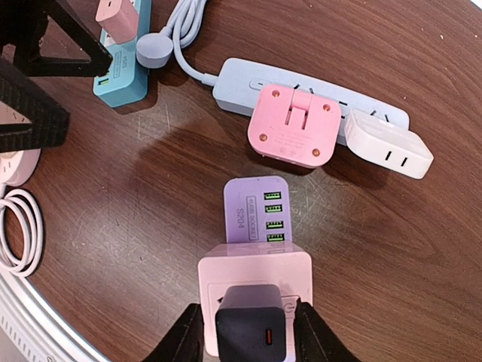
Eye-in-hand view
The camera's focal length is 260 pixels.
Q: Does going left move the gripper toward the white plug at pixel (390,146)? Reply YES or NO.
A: NO.
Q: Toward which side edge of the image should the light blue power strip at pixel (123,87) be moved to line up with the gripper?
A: Right.
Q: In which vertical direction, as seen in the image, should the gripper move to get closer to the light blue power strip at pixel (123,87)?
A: Up.
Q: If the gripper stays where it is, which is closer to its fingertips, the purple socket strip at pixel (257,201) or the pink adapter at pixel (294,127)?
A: The purple socket strip.
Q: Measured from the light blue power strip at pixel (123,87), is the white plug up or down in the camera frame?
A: Down.
